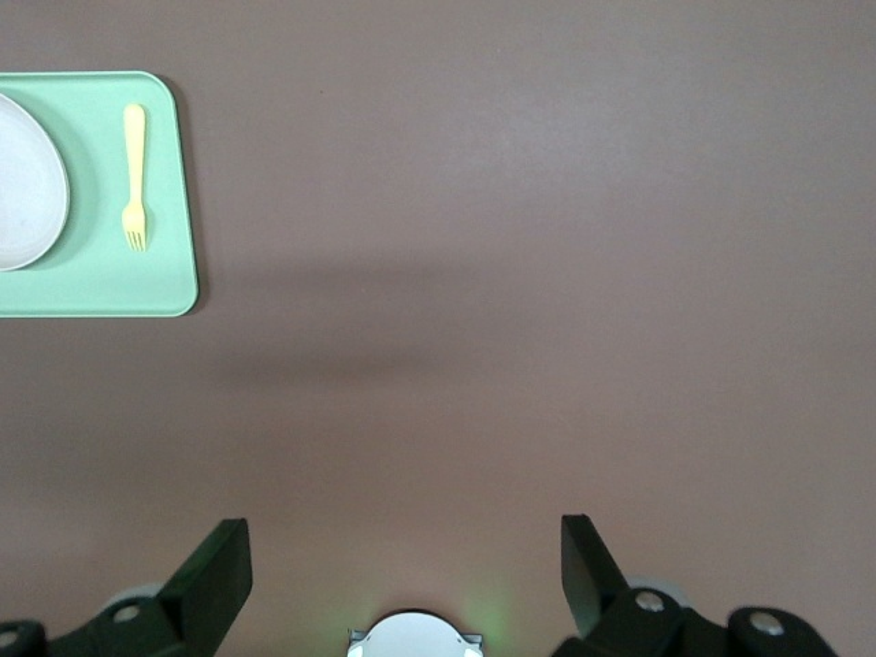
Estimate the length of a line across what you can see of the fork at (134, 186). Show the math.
Physical span ≈ 15.7 cm
Edges: (134, 104), (134, 249)
Apparent span = 249 − 104 = 145 px
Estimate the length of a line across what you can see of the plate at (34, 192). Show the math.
Physical span ≈ 15.5 cm
Edges: (34, 119), (34, 260)
Apparent span = 260 − 119 = 141 px
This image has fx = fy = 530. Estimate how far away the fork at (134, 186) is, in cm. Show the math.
Distance from the camera = focal length × physical span / apparent span = 530 × 15.7 / 145 = 57.4 cm
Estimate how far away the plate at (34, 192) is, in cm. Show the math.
Distance from the camera = focal length × physical span / apparent span = 530 × 15.5 / 141 = 58.3 cm
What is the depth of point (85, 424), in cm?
67.4
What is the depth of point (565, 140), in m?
0.557
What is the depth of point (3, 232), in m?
0.605
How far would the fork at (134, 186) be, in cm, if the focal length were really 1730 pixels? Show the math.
Distance from the camera = focal length × physical span / apparent span = 1730 × 15.7 / 145 = 187.3 cm
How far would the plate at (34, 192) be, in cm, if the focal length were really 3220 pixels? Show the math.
Distance from the camera = focal length × physical span / apparent span = 3220 × 15.5 / 141 = 354.0 cm
